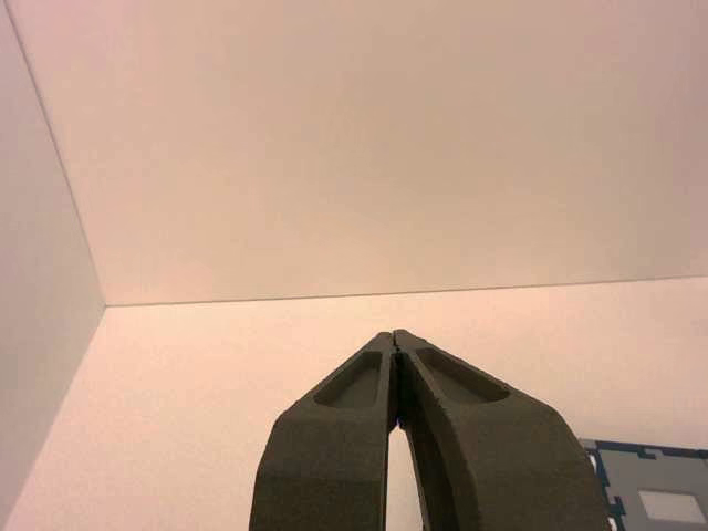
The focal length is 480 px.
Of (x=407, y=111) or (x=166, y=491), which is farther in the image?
(x=407, y=111)

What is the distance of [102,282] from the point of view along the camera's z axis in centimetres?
65.6

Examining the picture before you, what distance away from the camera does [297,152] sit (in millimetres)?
587

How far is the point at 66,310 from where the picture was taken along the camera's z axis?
57.2 cm

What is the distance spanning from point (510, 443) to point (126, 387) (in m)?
0.589

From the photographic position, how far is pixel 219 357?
0.616 meters

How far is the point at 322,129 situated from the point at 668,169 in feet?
1.633

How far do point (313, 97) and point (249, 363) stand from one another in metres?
0.335

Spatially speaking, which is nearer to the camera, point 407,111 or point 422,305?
point 407,111

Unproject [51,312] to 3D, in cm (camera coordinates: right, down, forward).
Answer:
(-34.0, 5.3, 54.0)

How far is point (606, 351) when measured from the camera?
25.98 inches

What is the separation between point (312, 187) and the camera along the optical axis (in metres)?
0.616

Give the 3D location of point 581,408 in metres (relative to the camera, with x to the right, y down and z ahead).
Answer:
(0.281, 0.178, 0.584)

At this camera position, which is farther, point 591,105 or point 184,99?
point 591,105

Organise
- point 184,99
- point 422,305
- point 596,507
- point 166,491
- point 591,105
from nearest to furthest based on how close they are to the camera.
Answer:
point 596,507 → point 166,491 → point 184,99 → point 591,105 → point 422,305

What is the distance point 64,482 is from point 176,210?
0.324 metres

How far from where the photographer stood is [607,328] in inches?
27.42

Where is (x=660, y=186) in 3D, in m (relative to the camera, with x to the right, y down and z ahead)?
(0.449, -0.116, 0.688)

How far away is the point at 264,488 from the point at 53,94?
1.941ft

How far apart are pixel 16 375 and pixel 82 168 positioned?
9.57 inches

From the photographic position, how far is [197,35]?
0.505 m

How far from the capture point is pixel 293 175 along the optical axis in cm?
60.4

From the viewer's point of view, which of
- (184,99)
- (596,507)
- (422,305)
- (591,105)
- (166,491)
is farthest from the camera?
(422,305)
